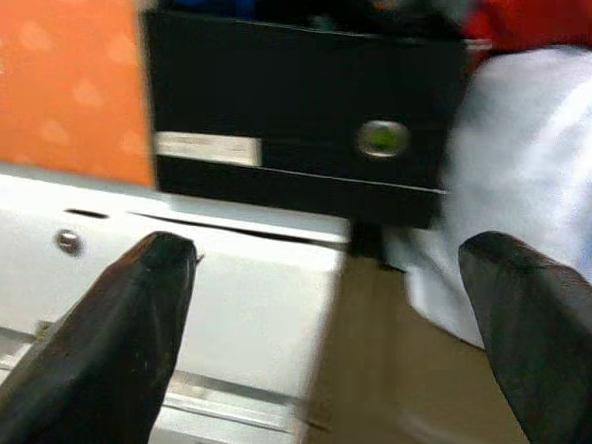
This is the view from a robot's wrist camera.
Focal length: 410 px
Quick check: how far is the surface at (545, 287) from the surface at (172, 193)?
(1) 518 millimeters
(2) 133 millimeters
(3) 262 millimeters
3

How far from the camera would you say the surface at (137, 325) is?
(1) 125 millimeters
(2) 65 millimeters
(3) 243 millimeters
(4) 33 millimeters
2

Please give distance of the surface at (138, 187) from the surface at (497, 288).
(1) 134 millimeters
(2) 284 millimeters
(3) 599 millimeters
2

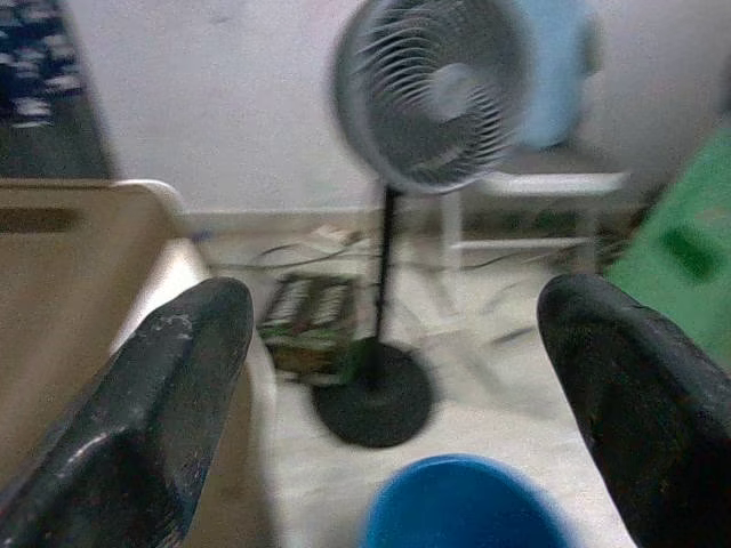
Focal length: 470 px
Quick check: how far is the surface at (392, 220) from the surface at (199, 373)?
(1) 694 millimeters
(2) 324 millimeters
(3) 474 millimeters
1

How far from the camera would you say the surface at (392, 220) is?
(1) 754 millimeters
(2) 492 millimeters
1

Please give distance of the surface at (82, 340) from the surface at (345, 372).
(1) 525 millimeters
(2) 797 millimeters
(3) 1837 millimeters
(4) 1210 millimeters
2

